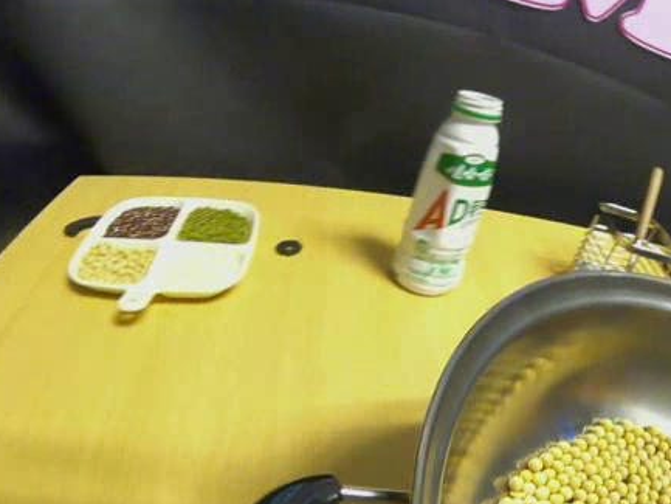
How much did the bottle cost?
The photo doesn't show a price, so I can't tell what the bottle cost.
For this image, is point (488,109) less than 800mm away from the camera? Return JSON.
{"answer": true}
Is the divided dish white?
Yes, the divided dish is white.
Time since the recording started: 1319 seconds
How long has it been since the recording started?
1319 seconds
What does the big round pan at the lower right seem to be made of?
Shiny metal
